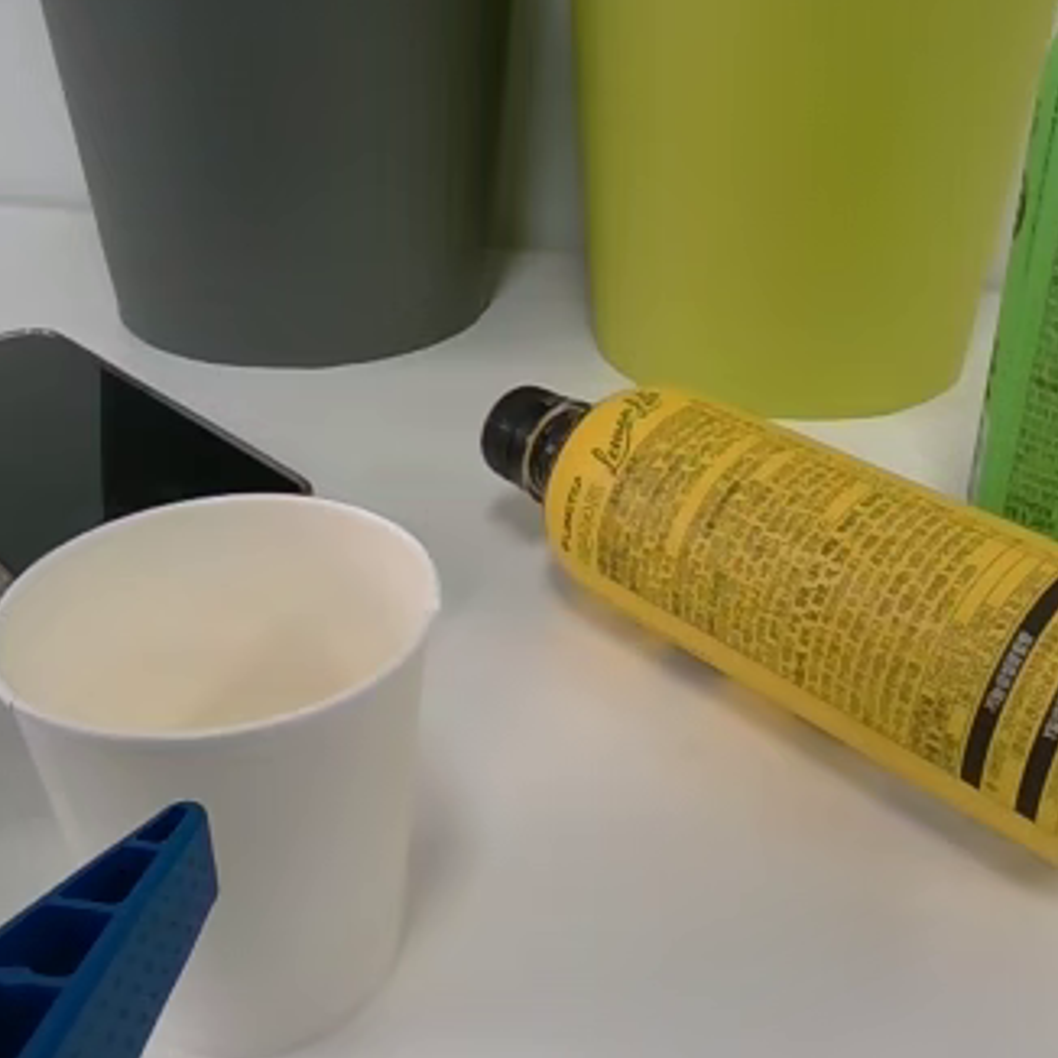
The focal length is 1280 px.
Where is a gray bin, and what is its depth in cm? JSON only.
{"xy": [280, 11], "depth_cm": 42.8}
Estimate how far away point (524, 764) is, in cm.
30.3
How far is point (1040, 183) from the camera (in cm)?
32.1
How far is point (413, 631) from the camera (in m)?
0.21
